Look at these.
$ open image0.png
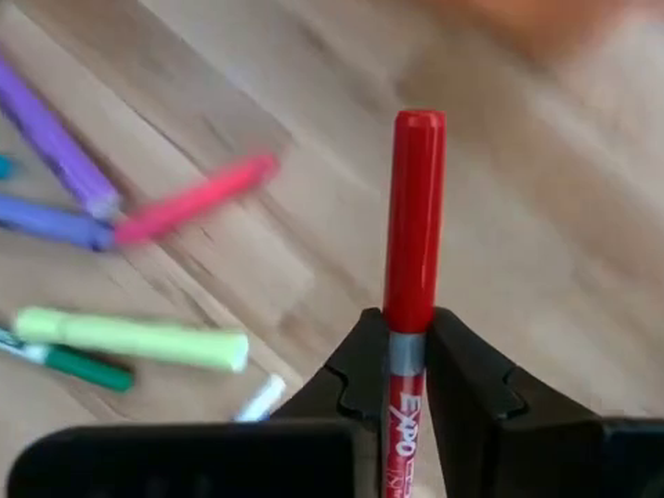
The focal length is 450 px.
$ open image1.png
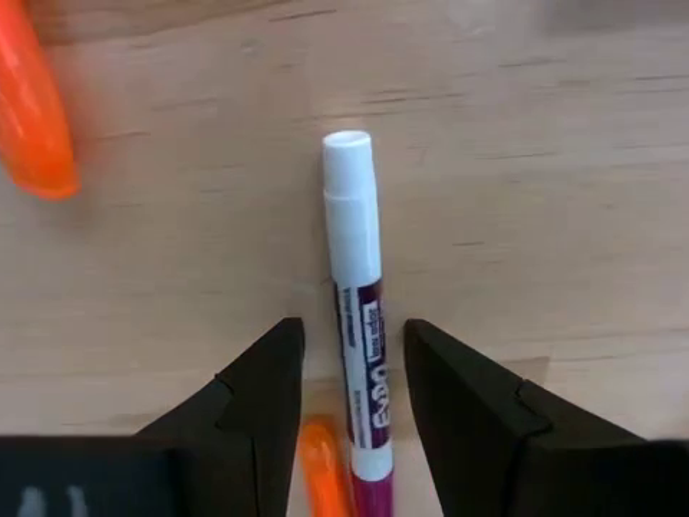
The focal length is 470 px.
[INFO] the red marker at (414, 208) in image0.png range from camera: 9 centimeters
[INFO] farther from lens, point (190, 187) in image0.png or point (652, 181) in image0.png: Point (190, 187) in image0.png
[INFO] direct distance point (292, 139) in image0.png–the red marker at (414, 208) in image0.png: 14 centimeters
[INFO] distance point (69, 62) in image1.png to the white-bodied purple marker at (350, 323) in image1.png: 7 centimeters
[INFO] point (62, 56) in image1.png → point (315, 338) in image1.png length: 7 centimeters
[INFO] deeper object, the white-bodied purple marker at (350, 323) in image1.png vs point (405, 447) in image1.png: Point (405, 447) in image1.png
